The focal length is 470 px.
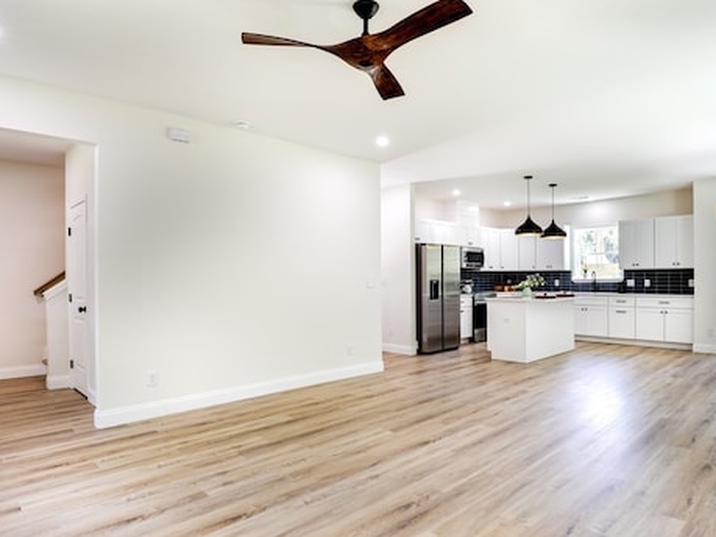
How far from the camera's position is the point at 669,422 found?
3.75 m

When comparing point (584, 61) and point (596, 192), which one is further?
point (596, 192)

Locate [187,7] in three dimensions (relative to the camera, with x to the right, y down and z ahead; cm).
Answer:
(-93, -144, 264)

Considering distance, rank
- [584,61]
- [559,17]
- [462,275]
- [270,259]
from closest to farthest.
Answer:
[559,17] < [584,61] < [270,259] < [462,275]

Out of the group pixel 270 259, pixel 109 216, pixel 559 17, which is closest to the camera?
pixel 559 17

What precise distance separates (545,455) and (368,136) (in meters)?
3.48

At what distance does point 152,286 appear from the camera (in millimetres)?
4196

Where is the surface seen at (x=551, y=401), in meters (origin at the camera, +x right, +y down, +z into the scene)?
(1.87, 1.29, 4.39)

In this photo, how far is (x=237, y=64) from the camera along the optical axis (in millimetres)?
3344

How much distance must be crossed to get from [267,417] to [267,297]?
4.44 feet

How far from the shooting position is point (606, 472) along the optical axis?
9.25 ft

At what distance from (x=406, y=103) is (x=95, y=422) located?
372 centimetres

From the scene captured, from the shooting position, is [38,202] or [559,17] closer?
[559,17]

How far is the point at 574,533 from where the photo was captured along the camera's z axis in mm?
2161

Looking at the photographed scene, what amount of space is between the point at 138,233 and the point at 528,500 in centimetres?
364

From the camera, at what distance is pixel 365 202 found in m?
5.97

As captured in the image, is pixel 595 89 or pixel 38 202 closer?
pixel 595 89

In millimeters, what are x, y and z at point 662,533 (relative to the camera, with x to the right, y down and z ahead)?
(1453, 1262, 2132)

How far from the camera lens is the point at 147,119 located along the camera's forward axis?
13.9ft

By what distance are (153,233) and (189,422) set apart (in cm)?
168

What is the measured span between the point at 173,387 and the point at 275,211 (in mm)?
2027

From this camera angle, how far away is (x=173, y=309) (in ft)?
14.1

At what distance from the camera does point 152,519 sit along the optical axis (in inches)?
95.0
